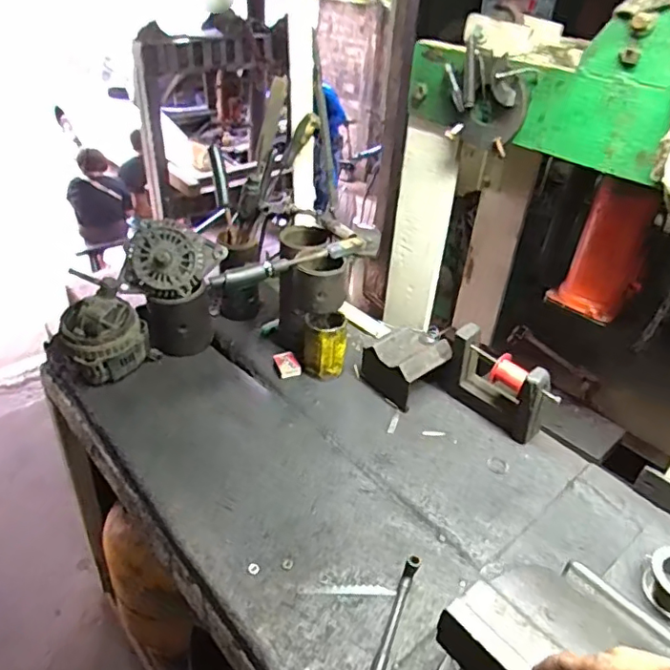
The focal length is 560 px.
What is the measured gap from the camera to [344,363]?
1.05m

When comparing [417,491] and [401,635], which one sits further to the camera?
[417,491]

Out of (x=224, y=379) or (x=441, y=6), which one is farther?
(x=441, y=6)

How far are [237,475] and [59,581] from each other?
1.17 m

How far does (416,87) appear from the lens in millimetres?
1025

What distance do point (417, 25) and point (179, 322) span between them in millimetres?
1759

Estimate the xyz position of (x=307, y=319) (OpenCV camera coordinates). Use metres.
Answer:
(-0.050, -0.028, 1.015)

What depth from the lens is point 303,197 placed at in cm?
115.2

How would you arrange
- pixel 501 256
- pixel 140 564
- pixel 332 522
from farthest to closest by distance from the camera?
pixel 501 256
pixel 140 564
pixel 332 522

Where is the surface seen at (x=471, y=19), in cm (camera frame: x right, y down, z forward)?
(24.5, -57.0, 102.2)

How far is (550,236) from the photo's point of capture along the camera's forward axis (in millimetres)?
1151

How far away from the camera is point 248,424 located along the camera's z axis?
3.076 ft

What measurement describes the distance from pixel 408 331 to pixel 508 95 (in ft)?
1.36

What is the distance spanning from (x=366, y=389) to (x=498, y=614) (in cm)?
62.3

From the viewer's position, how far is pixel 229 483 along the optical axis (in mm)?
834

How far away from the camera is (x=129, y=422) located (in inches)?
37.11

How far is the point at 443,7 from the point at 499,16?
1.39 m

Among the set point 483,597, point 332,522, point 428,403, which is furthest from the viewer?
point 428,403

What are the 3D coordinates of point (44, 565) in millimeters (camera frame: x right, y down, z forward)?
(-902, 716, 1700)

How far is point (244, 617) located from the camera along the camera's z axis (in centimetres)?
67.1

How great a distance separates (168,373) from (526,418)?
642 mm

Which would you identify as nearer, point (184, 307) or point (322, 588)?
point (322, 588)

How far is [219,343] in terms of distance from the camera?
1.13 meters
